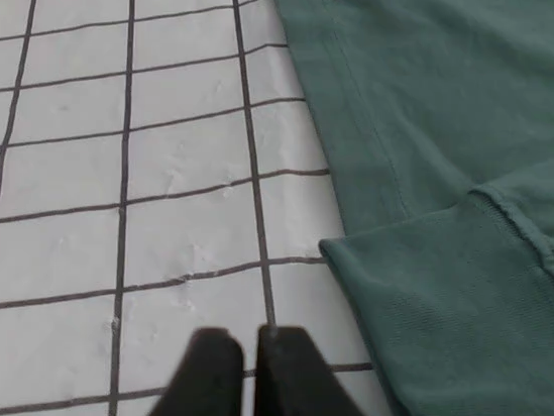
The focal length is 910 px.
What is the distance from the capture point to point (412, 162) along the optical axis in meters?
0.32

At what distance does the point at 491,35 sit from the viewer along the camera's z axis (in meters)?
0.36

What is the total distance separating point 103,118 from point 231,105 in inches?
1.98

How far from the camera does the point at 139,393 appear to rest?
0.26 metres

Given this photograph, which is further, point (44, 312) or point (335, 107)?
point (335, 107)

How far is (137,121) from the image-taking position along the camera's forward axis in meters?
0.35

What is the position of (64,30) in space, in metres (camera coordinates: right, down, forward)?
(-0.095, -0.079, 0.398)

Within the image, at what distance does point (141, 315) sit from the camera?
280mm

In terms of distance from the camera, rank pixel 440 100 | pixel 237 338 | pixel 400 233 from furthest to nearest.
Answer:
1. pixel 440 100
2. pixel 400 233
3. pixel 237 338

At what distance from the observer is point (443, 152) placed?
31.8cm

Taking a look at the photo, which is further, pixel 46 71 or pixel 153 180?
pixel 46 71

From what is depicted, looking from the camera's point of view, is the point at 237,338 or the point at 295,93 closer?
the point at 237,338

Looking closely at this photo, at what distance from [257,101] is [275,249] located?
78 mm

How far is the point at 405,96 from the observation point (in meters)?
0.34

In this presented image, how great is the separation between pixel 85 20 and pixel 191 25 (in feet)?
0.17

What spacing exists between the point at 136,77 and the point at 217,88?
0.04m

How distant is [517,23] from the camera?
0.37 m

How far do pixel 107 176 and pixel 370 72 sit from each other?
0.11 m

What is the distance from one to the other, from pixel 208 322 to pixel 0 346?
6.4cm

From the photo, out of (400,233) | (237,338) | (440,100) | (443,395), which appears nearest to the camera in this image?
(237,338)

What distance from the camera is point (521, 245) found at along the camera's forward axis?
11.18 inches

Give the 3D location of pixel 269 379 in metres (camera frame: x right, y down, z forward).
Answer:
(-0.001, 0.019, 0.100)

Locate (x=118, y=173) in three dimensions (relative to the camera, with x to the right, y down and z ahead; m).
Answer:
(-0.058, -0.013, 0.328)
